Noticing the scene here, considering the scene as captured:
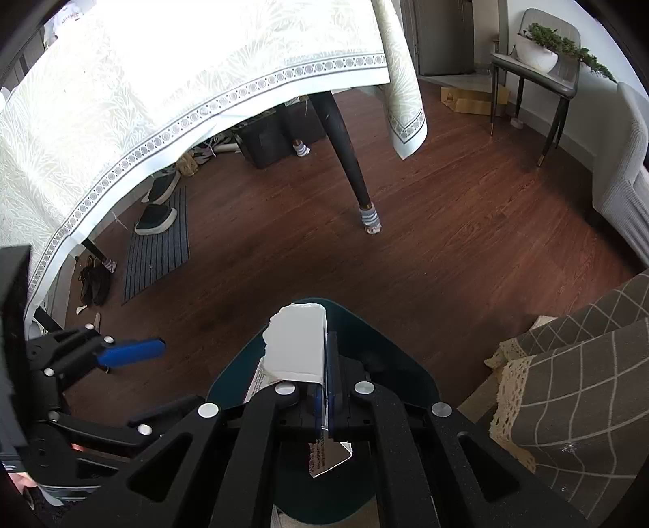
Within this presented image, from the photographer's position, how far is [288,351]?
0.10 m

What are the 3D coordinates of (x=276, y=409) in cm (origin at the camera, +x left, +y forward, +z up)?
(1.5, 7.0, -4.3)

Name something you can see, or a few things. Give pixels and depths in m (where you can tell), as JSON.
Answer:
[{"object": "flattened white carton", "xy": [298, 345], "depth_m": 0.105}, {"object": "pale tablecloth", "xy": [162, 81]}]

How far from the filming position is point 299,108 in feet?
2.71

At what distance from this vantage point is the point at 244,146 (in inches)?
36.12

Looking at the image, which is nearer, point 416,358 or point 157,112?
point 157,112

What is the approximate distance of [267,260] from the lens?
0.71 m

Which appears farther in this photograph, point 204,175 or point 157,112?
point 204,175

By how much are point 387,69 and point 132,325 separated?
1016 mm

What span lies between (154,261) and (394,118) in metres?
0.95

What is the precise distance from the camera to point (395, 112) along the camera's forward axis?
1.106 feet

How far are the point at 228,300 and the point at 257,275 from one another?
0.11 metres

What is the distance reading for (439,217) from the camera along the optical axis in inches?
26.60

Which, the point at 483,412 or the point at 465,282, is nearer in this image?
the point at 483,412

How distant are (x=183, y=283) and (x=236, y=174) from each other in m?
0.56

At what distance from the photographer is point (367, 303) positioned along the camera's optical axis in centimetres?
58.3

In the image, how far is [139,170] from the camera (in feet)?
0.81

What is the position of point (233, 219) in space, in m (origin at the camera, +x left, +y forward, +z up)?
(0.323, 0.839, 0.193)
